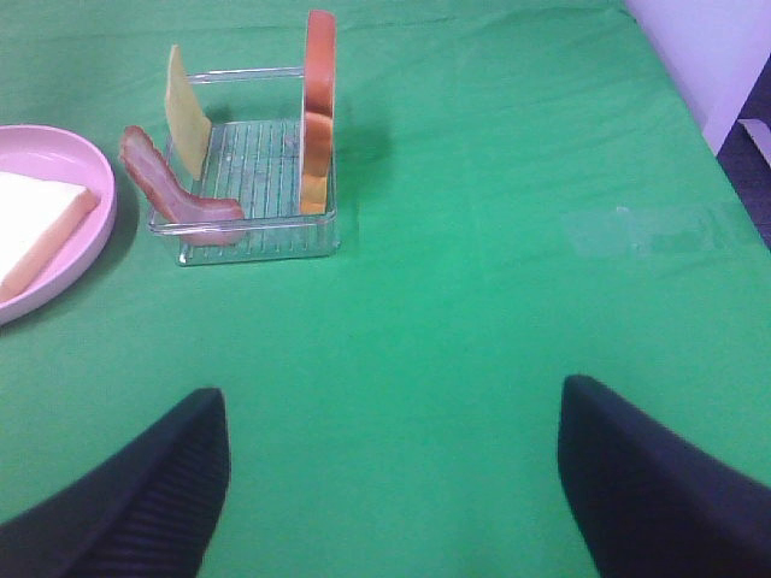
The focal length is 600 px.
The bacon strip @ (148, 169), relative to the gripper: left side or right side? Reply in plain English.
I'd say left.
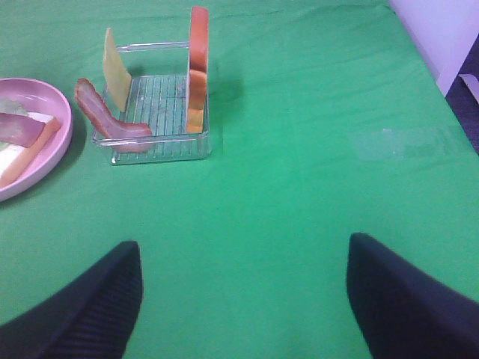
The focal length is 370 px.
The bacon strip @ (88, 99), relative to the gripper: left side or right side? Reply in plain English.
I'd say left.
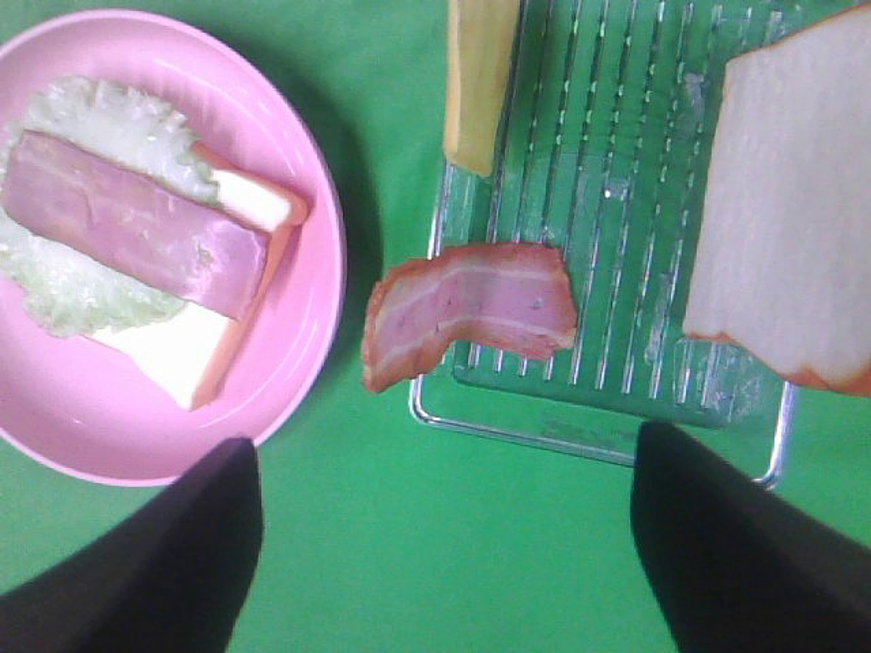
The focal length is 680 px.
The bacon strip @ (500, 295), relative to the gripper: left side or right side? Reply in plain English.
I'd say right.
